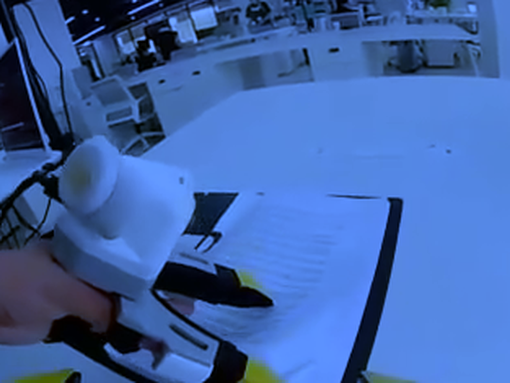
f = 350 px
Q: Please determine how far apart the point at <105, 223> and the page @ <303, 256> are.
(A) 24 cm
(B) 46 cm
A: (A) 24 cm
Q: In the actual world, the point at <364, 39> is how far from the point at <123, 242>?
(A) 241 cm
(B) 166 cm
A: (A) 241 cm
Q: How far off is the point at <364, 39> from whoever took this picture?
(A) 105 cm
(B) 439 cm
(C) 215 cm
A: (C) 215 cm
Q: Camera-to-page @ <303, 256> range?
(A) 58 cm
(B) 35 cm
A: (B) 35 cm
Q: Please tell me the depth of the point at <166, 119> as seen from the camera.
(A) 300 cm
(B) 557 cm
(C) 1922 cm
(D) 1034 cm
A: (A) 300 cm
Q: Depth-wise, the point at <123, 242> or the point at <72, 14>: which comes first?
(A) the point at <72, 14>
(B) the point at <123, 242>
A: (B) the point at <123, 242>
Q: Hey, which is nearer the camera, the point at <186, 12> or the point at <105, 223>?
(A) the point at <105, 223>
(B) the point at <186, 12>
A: (A) the point at <105, 223>
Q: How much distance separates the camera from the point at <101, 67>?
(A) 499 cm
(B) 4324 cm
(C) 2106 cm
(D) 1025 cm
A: (A) 499 cm
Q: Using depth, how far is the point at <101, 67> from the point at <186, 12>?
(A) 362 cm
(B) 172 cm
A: (B) 172 cm
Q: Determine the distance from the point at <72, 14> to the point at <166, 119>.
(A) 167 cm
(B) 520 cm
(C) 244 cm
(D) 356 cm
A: (D) 356 cm
